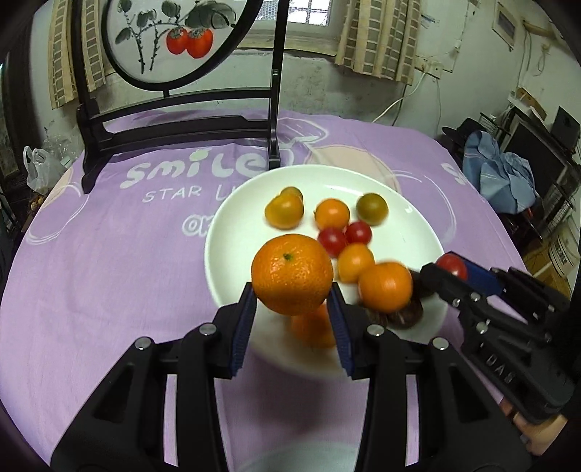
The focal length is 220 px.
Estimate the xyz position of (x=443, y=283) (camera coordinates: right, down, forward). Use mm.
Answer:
(98, 31, 117)

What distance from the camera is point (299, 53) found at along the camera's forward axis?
0.673 m

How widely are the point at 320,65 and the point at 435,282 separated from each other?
0.941m

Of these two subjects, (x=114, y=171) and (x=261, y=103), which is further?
(x=261, y=103)

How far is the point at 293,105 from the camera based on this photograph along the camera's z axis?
34.17 inches

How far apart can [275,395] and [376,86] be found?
1100 mm

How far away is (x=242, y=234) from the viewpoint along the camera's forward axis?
0.754 feet

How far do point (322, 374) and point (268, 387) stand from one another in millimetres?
50

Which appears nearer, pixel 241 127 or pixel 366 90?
pixel 241 127

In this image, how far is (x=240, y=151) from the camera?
336 mm

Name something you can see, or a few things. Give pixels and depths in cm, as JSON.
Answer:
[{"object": "purple-covered bench", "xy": [109, 262], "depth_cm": 19.1}, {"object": "white plate", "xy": [233, 233], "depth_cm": 22.2}, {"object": "mandarin orange", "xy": [293, 273], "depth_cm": 10.2}]

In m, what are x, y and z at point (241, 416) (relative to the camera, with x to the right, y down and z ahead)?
(-0.038, 0.142, 0.130)

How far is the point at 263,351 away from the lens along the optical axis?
13.9 cm

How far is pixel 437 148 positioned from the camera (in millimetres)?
429

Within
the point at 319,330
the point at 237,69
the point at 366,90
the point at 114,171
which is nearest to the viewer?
the point at 319,330

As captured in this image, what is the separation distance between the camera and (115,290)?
17.4cm

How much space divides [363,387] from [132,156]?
48.4 centimetres

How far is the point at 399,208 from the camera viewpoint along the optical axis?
266mm
